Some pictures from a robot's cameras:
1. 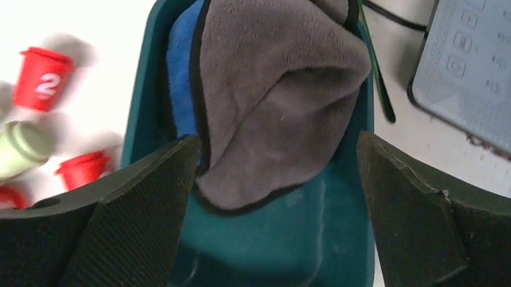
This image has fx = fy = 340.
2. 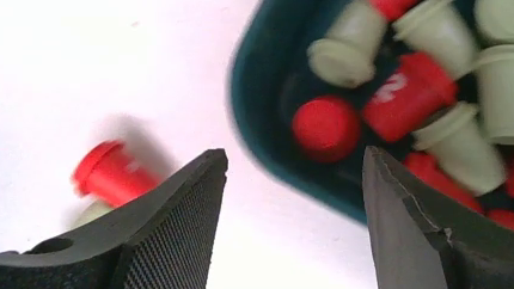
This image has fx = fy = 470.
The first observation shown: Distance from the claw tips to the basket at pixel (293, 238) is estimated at 15.4 centimeters.
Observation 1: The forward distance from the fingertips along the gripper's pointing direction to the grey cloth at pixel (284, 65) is 9.0 centimeters.
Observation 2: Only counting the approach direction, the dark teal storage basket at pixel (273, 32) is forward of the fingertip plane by 9.6 centimeters.
